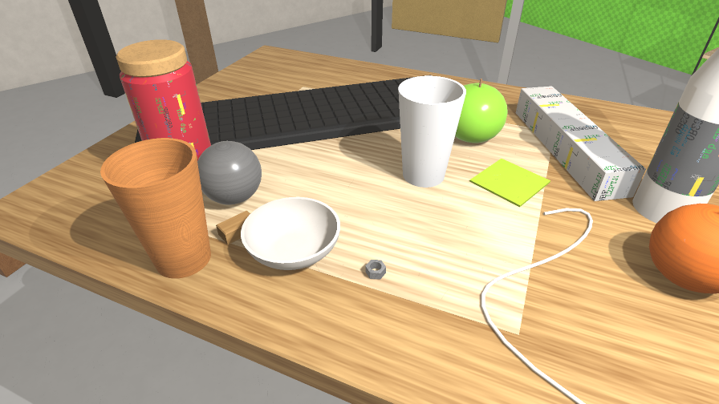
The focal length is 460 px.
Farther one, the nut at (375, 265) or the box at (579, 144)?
the box
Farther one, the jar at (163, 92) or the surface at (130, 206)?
the jar at (163, 92)
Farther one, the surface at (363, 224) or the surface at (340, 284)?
the surface at (363, 224)
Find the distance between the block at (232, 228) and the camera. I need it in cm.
about 43.7 cm
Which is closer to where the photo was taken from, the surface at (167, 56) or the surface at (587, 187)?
the surface at (167, 56)
